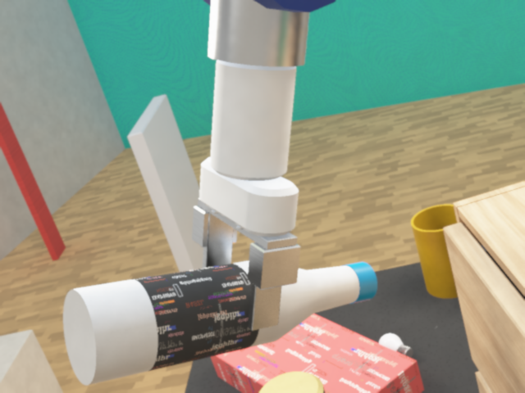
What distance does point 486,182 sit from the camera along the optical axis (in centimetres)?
310.7

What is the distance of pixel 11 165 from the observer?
3470 millimetres

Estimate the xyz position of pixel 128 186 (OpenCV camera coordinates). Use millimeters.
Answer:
(-751, -57, 4319)

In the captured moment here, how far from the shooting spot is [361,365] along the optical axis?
0.851 metres

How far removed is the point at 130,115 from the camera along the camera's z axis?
4.851m

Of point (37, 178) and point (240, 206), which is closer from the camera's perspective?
point (240, 206)

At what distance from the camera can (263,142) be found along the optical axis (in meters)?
0.483

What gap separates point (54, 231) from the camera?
145.22 inches

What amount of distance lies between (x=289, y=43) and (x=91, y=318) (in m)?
0.203

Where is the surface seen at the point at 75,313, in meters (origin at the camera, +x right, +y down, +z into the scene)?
(-0.117, 0.073, 0.482)

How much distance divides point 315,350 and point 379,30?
340.4 cm

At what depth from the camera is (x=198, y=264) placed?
2414 millimetres

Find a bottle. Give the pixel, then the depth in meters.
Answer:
[190,316], 0.490 meters

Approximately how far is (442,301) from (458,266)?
0.545 meters

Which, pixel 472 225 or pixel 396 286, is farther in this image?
pixel 396 286

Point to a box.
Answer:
[323, 359]

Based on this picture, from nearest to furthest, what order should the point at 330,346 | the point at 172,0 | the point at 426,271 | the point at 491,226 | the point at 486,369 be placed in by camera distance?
the point at 491,226 < the point at 486,369 < the point at 330,346 < the point at 426,271 < the point at 172,0

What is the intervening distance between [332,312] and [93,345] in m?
0.615

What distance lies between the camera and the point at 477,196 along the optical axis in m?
0.476
